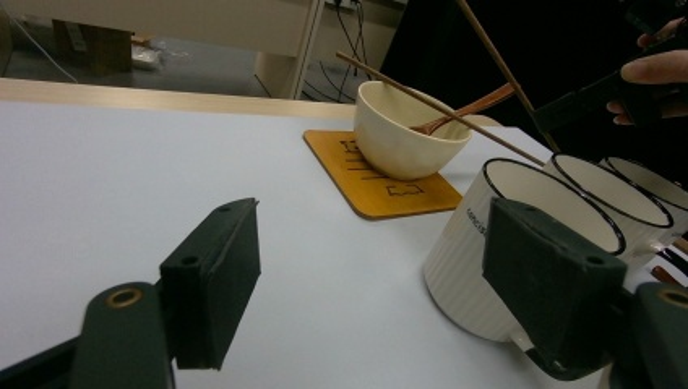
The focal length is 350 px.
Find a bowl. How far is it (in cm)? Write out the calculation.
Pixel: (408, 154)
Endpoints: (356, 112), (447, 162)
Span in the image = sqrt((447 - 356)^2 + (162 - 112)^2) = 104 px
Actual span: about 9.8 cm
Distance from the camera = focal length * actual span / span in the image = 350 * 9.8 / 104 = 33.0 cm
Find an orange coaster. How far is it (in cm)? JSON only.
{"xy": [383, 198], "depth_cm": 32.3}
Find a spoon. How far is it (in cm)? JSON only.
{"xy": [502, 93], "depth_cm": 37.7}
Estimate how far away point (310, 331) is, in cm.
20.0
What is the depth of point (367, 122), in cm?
32.2
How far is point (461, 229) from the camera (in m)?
0.221
